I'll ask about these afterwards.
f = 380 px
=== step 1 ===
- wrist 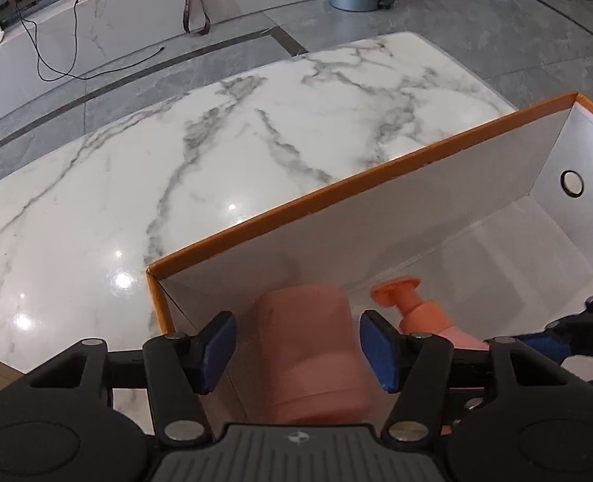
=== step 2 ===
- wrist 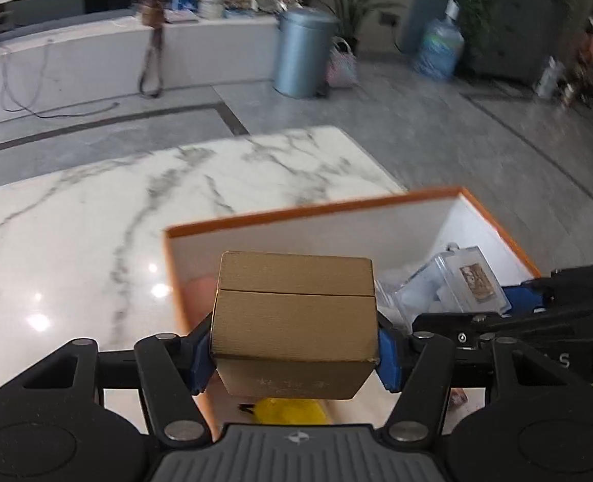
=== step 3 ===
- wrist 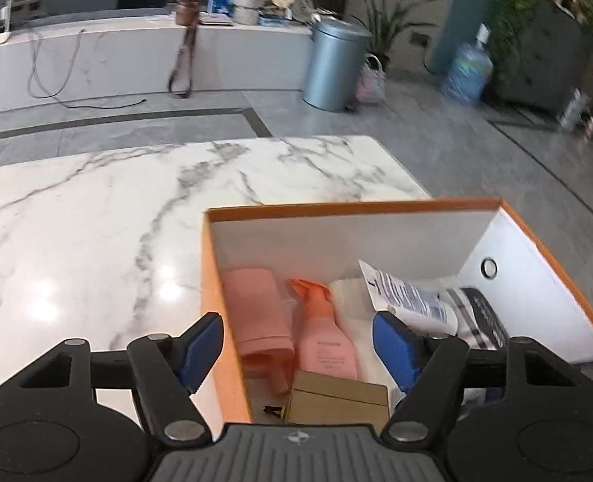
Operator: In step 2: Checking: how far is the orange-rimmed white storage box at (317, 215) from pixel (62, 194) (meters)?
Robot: roughly 0.348 m
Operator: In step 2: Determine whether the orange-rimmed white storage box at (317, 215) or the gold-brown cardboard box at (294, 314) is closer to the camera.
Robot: Closer: the gold-brown cardboard box
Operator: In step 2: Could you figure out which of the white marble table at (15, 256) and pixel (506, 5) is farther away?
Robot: Pixel (506, 5) is the farther one.
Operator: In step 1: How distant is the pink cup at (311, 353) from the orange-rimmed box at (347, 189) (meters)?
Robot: Somewhere around 0.082 m.
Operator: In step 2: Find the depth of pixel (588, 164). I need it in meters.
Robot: It's about 1.966 m away.
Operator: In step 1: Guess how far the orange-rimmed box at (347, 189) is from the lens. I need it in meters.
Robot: About 0.174 m.
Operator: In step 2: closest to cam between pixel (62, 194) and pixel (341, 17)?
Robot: Pixel (62, 194) sits closer.
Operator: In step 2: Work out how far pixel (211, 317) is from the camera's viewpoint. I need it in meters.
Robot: Maybe 0.137 m.
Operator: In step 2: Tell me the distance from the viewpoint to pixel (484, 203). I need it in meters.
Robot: It's 1.332 m away.
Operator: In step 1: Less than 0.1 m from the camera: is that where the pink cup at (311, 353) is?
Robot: No
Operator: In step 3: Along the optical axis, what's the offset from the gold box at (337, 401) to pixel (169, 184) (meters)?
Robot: Around 0.244 m deeper.
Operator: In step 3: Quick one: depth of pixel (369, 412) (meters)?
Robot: Its depth is about 0.200 m.
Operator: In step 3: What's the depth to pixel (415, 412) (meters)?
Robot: Roughly 0.065 m.
